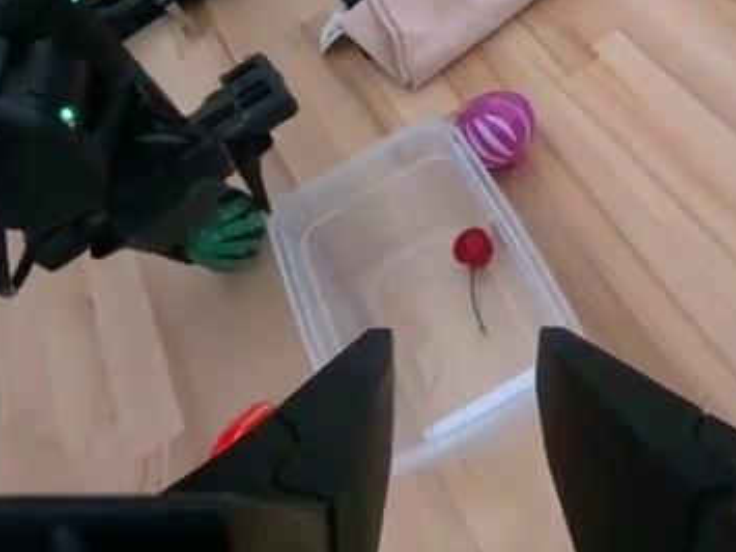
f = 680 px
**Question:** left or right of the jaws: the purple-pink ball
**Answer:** right

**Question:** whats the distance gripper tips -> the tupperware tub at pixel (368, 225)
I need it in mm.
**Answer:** approx. 312 mm

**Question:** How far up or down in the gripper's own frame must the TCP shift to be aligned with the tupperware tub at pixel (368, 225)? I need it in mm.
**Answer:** 82 mm down

